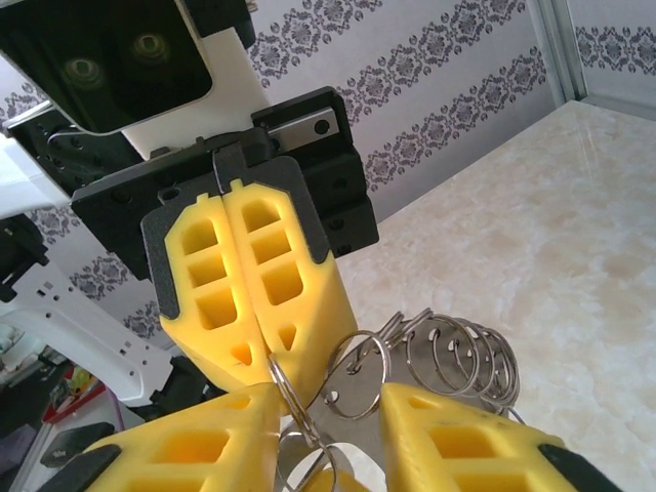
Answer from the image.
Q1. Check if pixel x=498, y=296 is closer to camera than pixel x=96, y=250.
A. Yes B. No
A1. A.

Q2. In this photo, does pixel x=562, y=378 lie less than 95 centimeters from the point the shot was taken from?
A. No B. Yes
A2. B.

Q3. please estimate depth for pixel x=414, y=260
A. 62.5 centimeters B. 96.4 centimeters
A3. A.

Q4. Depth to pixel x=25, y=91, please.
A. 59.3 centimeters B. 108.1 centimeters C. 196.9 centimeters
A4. A.

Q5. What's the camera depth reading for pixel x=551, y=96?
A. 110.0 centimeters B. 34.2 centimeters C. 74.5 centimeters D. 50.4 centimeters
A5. C.

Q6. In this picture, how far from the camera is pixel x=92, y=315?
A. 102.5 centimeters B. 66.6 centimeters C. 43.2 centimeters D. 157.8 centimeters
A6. C.

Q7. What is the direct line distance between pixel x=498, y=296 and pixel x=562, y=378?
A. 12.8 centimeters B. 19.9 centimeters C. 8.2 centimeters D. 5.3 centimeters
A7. A.

